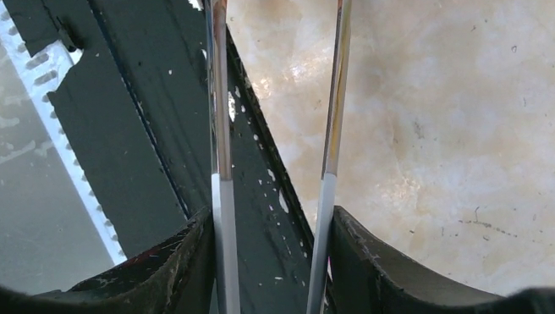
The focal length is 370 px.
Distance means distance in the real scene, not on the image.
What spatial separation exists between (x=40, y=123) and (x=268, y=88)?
14.9 centimetres

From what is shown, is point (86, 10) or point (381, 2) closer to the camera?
point (381, 2)

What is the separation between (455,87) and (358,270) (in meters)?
0.143

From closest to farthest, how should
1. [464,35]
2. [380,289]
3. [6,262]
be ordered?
1. [380,289]
2. [464,35]
3. [6,262]

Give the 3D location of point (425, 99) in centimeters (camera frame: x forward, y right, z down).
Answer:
(19.5, 7.9, -3.1)

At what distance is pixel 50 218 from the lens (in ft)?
0.817

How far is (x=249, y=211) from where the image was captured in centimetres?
22.5

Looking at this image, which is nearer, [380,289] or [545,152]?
[380,289]

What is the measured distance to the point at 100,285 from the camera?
72 mm

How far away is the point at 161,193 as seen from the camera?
0.229m

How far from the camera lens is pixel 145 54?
0.215m

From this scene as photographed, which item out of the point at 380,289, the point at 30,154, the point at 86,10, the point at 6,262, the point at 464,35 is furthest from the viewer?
the point at 6,262

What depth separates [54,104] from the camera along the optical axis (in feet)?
0.752

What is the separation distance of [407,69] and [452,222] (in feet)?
0.294

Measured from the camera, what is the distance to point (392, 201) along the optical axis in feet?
0.687

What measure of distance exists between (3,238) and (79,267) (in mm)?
59

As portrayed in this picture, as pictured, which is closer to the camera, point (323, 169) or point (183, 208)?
point (323, 169)

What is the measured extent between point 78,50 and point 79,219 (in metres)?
0.110

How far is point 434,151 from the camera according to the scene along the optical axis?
0.654ft

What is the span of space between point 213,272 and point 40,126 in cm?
18.3

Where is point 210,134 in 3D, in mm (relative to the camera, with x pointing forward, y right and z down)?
(218, -40, -13)

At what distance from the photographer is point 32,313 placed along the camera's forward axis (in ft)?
0.124

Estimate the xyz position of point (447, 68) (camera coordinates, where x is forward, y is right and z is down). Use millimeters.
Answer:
(189, 89, -46)
